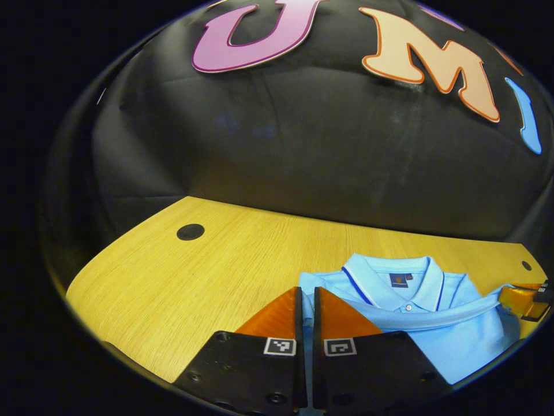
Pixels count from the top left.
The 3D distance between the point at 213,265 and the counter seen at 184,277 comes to 49 millimeters.
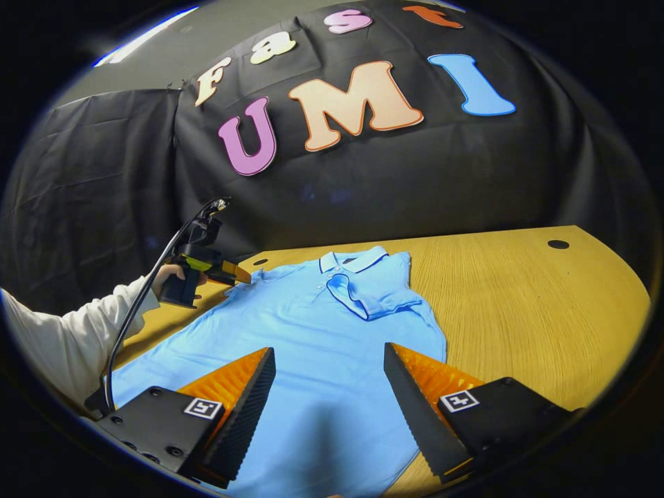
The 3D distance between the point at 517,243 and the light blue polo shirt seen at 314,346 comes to 490 millimeters.
